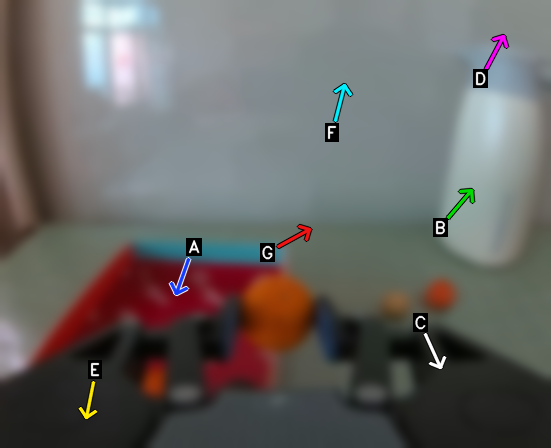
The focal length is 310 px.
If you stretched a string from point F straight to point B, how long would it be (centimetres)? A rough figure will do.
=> 21 cm
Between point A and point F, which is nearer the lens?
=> Point A
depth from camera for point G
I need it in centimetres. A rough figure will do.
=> 44 cm
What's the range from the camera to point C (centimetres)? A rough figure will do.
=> 6 cm
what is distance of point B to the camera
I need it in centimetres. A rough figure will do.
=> 31 cm
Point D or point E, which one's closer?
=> Point E
